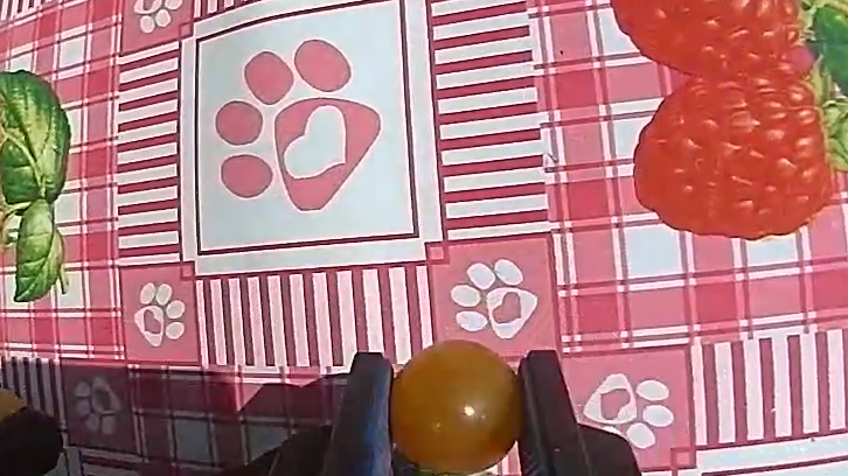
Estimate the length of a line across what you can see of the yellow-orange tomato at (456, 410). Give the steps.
Real span ≈ 2.2 cm
Edges: (456, 341), (456, 474)
Span in pixels = 474 - 341 = 133 px
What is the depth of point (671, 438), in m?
0.15
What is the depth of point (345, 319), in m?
0.18
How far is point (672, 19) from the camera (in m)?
0.16
